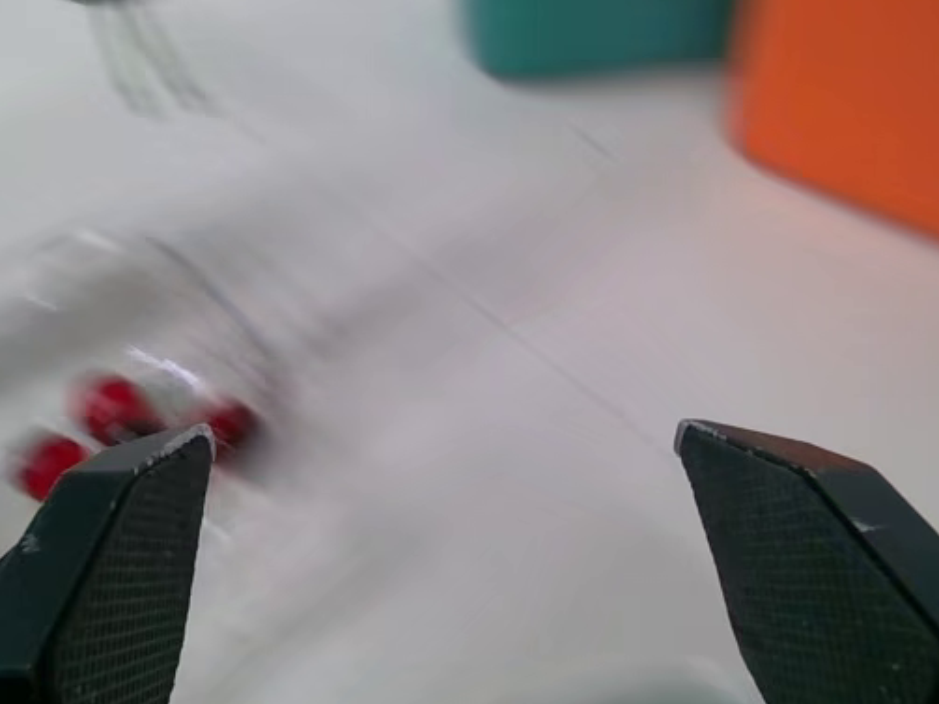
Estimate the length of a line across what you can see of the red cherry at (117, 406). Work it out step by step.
True size ≈ 3.4 cm
Opposite edges: (75, 420), (148, 397)
Size in pixels = √((148 − 75)² + (420 − 397)²) = 77 px
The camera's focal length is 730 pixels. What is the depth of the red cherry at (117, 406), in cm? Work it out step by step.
Depth = focal length × true size / size in pixels = 730 × 3.4 / 77 = 32.2 cm
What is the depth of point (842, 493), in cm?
7.0
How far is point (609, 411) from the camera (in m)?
0.329
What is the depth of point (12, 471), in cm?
33.8
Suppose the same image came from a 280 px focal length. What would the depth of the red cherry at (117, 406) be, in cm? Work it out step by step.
Depth = focal length × true size / size in pixels = 280 × 3.4 / 77 = 12.4 cm
